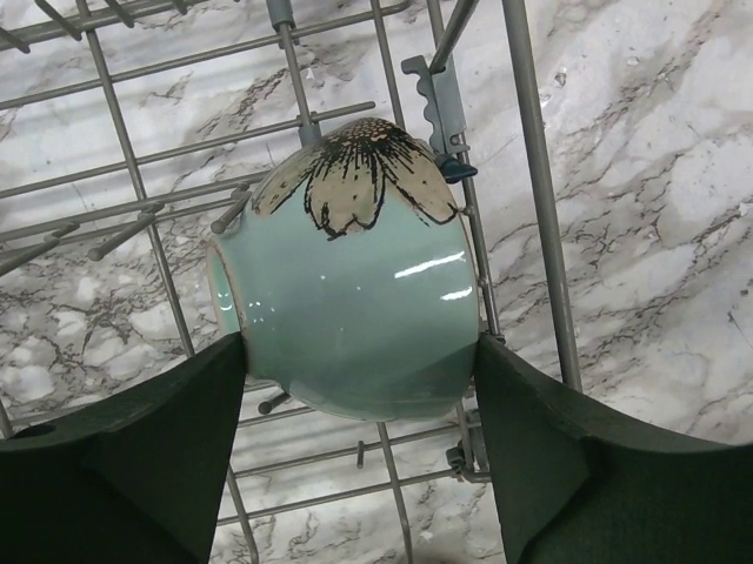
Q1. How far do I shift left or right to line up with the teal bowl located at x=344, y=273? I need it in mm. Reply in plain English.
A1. For the fingers to line up with the teal bowl, the hand should shift 3 millimeters to the left.

